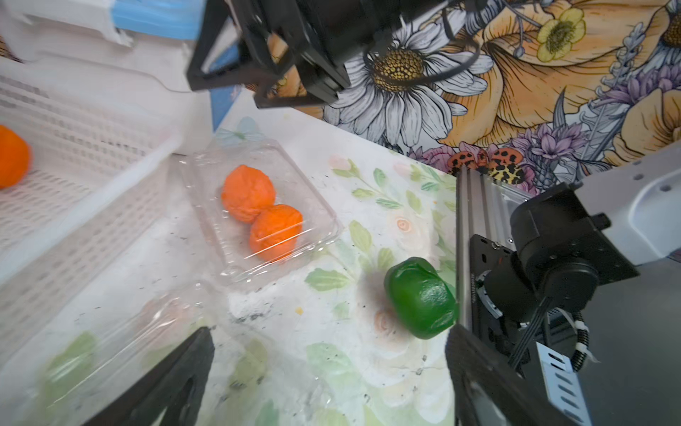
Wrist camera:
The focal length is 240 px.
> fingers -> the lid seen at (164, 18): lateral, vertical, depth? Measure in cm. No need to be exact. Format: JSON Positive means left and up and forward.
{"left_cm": 17, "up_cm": 14, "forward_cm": 23}
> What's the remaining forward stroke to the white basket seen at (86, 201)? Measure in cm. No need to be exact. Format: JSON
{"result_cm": 8}
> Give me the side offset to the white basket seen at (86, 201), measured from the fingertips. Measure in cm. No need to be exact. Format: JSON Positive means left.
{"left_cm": 17}
